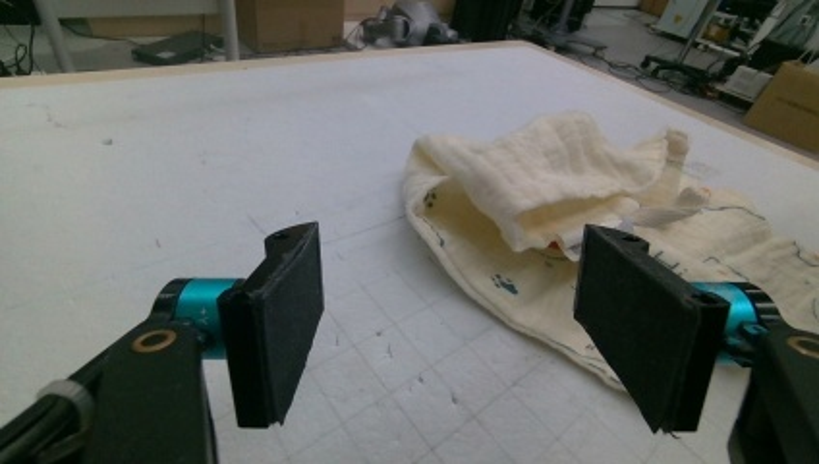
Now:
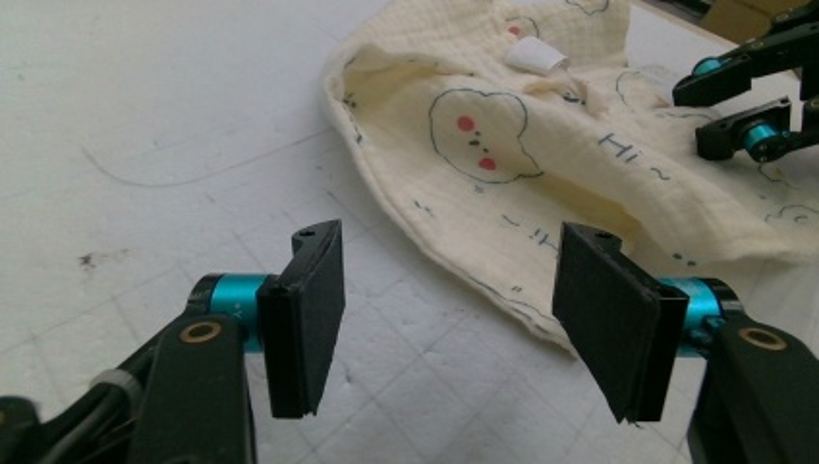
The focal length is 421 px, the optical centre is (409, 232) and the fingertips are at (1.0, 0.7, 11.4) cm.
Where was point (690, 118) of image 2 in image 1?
[728, 211]
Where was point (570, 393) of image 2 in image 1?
[636, 430]
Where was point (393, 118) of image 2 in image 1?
[466, 209]
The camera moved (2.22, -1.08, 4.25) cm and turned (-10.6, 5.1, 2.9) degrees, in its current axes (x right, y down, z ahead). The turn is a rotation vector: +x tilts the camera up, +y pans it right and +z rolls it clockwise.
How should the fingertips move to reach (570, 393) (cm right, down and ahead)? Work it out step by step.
Same point in image 1: (636, 430)
Lens distortion: small
Corrected for the turn = (636, 430) rotated by (10.6, -5.1, -2.9) degrees = (584, 326)
Parallax in y = 326 − 393 = -67 px
Pixels from centre = 326 − 232 = 94 px
Depth = (focal length × move down − pixels from centre × move ahead) / parallax = (421 × (-1.08) − 94 × 4.25) / (-67) = (-454.68 − 399.5) / (-67) = -854.18 / (-67) = 12.7 cm
Right of the camera = (x − centre x) × depth / focal length = (570 − 409) × 12.7 / 421 = 4.9 cm
Down from the camera = (y − centre y) × depth / focal length = (393 − 232) × 12.7 / 421 = 4.9 cm
Offset = (right, down, depth) − fingertips = (4.9, 4.9, 12.7) − (1.0, 0.7, 11.4) = (3.9, 4.2, 1.3) cm
Would the fingertips close on that exact spot? no
